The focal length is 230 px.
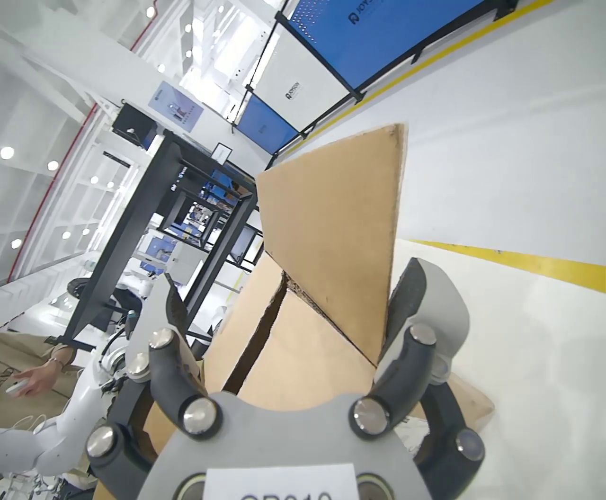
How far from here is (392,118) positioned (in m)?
1.814

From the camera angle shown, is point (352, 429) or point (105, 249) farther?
point (105, 249)

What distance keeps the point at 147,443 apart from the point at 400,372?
0.079 m

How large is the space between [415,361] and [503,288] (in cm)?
23.4

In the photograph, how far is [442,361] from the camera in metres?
0.076

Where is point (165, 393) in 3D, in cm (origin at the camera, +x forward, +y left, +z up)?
(6.4, 3.8, -4.1)

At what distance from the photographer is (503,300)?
21.8cm

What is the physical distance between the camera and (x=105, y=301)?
86.7 centimetres

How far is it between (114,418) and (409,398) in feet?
0.284

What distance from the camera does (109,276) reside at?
0.749m

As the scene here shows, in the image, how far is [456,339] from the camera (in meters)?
0.076

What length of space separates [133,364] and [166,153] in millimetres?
811

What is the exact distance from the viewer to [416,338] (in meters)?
0.070

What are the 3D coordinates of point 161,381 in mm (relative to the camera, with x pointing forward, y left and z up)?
(66, 41, -39)

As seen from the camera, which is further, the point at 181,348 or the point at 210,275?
the point at 210,275

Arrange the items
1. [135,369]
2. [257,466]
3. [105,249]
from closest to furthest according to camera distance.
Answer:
[257,466]
[135,369]
[105,249]

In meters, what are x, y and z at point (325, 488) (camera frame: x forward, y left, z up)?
(0.045, -0.006, -0.050)

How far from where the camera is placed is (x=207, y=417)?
0.183 ft

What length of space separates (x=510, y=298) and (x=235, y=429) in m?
0.275

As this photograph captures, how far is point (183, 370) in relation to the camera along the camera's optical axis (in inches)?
2.78

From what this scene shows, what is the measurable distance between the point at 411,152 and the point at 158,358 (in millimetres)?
1732

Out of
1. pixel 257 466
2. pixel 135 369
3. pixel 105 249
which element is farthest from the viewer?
pixel 105 249

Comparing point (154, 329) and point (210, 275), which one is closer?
point (154, 329)
